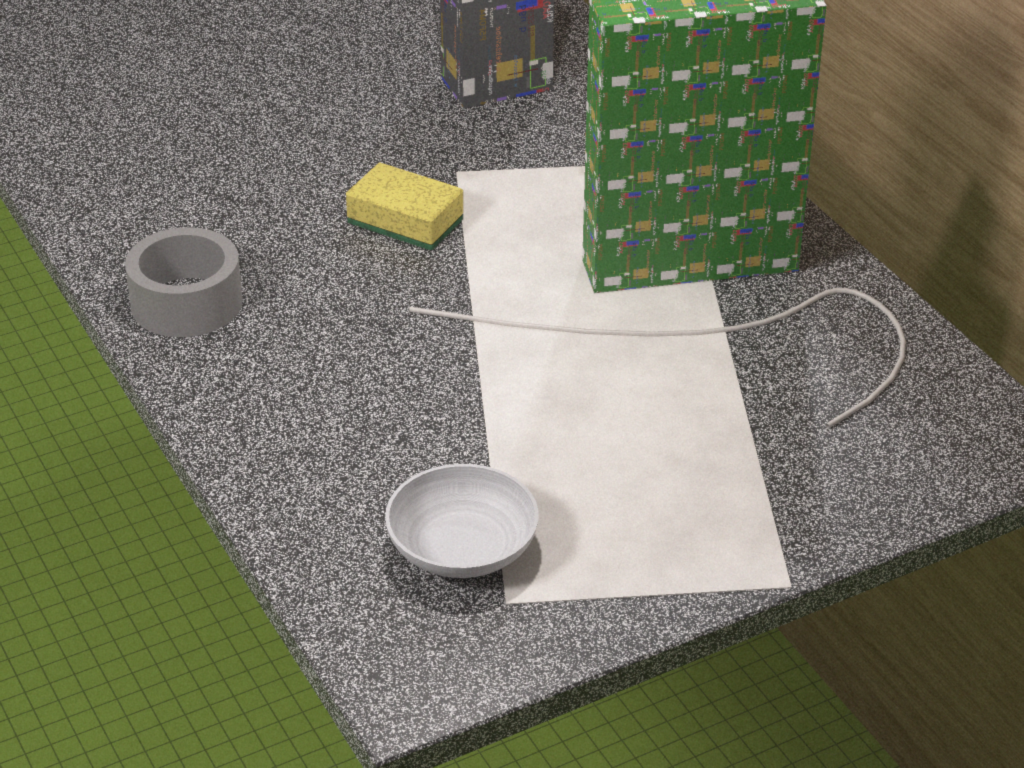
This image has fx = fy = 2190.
In camera coordinates, the surface at <581, 105> has a depth of 7.3 ft.
Measured from the camera, the farther of the surface at <578, 120> and the box near <697, 138> is the surface at <578, 120>.
Along the optical axis, the surface at <510, 54> is offset behind the surface at <466, 505> by 1.5 ft.
In the real scene, the bowl near <461, 520> and the surface at <913, 268> are separated by 2.5 ft, point to point.
Relative to the camera, the bowl near <461, 520> sits at a depth of 5.7 ft.
Seen from the camera, the surface at <913, 268> lies at a depth of 7.5 ft.
In this image, the depth of the surface at <641, 234> is roughly 6.4 ft.
Along the camera's viewing axis, the surface at <240, 69> is 7.5 ft out.
